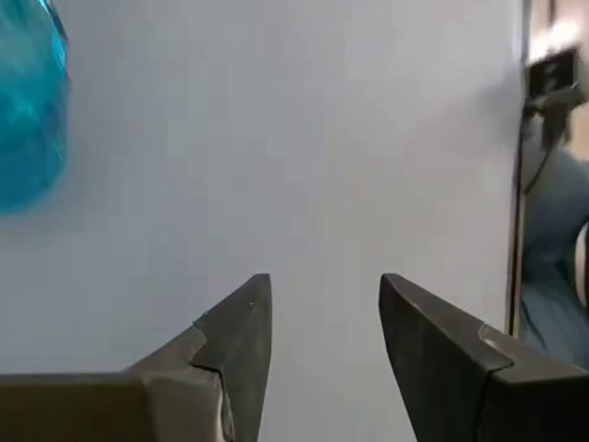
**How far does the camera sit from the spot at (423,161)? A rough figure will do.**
approx. 12in

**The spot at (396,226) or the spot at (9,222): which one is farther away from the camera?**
the spot at (396,226)

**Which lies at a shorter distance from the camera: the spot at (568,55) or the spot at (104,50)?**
the spot at (104,50)

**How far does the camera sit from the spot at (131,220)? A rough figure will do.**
approx. 7in

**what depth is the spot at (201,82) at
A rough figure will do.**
approx. 9in

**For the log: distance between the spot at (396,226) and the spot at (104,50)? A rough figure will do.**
approx. 8in

